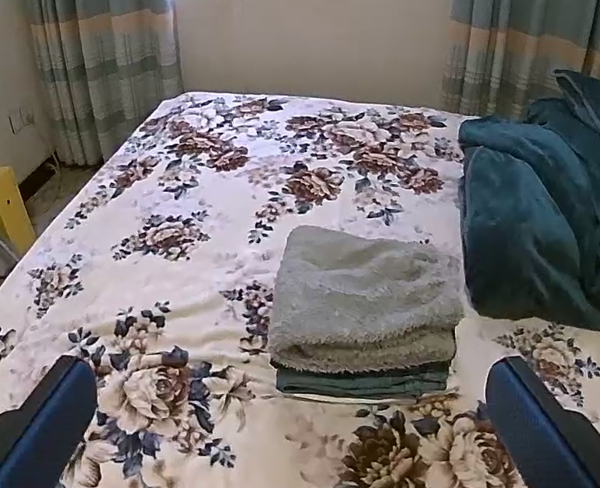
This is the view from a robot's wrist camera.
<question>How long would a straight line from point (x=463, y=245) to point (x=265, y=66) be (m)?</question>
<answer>1.26</answer>
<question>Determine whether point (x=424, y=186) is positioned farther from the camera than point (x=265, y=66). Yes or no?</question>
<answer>No</answer>
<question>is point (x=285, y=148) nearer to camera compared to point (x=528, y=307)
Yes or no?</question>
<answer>No</answer>
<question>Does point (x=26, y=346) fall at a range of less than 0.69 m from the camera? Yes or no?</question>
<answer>No</answer>
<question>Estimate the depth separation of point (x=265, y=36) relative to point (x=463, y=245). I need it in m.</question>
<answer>0.75</answer>
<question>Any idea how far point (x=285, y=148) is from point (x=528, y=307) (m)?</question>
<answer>0.89</answer>
